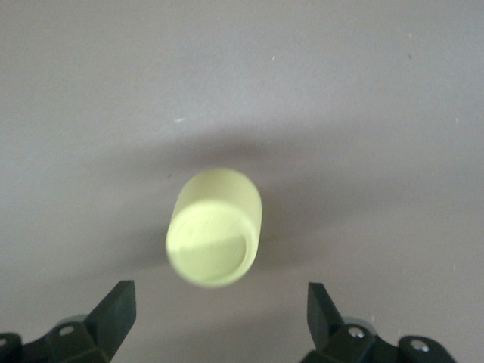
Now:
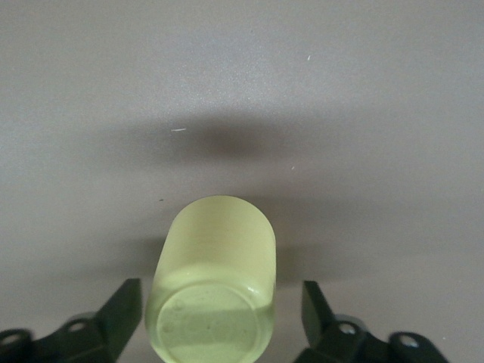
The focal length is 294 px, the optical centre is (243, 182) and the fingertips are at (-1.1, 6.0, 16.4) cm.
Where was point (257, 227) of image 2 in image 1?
[247, 188]
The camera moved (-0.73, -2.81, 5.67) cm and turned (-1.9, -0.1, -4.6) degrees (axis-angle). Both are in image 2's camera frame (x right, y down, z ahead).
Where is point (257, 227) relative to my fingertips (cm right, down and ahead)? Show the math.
Match in image 1: (247, 188)
Lens distortion: small
Without the rotation = (247, 188) rotated by (1.9, 0.1, 4.6) degrees = (247, 179)
Parallax in y = 179 - 227 = -48 px
Pixels from centre = 179 - 182 = -3 px
Depth = (focal length × move down - pixels from centre × move ahead) / parallax = (294 × (-2.81) - (-3) × 5.67) / (-48) = (-826.14 - (-17.01)) / (-48) = -809.13 / (-48) = 16.9 cm
Right of the camera = (x - centre x) × depth / focal length = (257 - 243) × 16.9 / 294 = 0.8 cm
Down from the camera = (y - centre y) × depth / focal length = (227 - 182) × 16.9 / 294 = 2.6 cm
Offset = (right, down, depth) - fingertips = (0.8, 2.6, 16.9) - (-1.1, 6.0, 16.4) = (1.9, -3.4, 0.5) cm
Between the fingers? no
